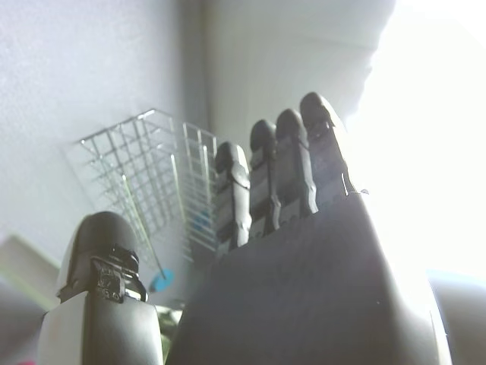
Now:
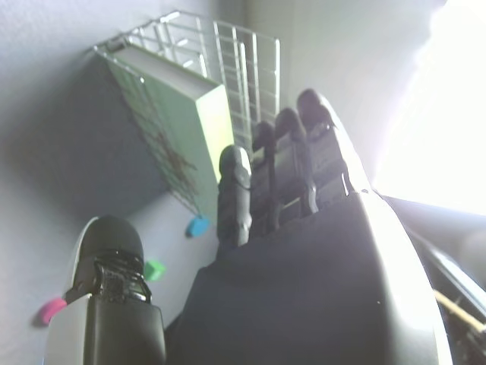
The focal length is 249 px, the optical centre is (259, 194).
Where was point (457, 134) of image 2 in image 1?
[381, 202]
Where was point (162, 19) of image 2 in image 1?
[140, 116]
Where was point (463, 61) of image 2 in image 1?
[377, 151]
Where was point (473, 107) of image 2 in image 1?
[389, 183]
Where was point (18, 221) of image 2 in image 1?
out of view
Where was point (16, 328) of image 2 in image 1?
out of view
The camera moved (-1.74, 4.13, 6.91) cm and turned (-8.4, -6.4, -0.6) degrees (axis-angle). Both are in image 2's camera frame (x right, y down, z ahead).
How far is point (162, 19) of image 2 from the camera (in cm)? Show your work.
Match in image 1: (140, 116)
Lens distortion: small
With the camera's turn undone = (140, 116) rotated by (8.4, 6.4, 0.6) degrees = (168, 77)
Disparity in y = 77 − 19 = 58 px
Pixels from centre = 77 − 194 = -117 px
Depth = (focal length × move down − pixels from centre × move ahead) ÷ disparity = (249 × 4.13 − (-117) × 6.91) ÷ 58 = (1028.37 − (-808.47)) ÷ 58 = 1836.84 ÷ 58 = 31.7 cm
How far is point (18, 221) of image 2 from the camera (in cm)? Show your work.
Match in image 1: out of view, so can't triangulate
Depth by eye ≈ 30.8 cm
